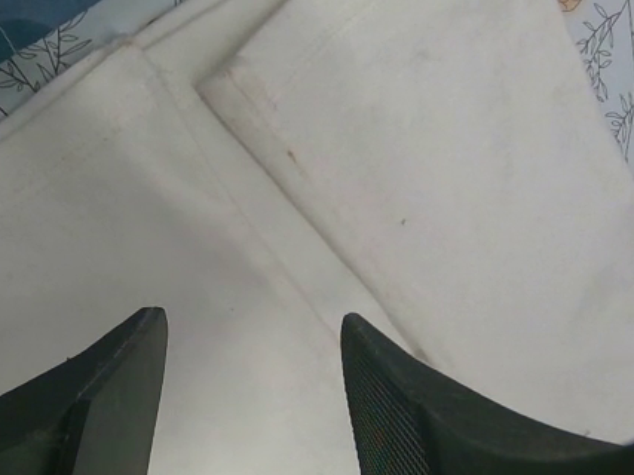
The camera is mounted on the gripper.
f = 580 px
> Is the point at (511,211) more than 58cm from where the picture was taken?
No.
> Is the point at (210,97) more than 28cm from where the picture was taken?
No.
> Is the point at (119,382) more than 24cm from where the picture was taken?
No.
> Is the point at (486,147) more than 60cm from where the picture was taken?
No.
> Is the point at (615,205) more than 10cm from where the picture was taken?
Yes.
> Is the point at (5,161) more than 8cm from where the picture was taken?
Yes.
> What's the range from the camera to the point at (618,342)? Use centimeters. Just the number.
27.7
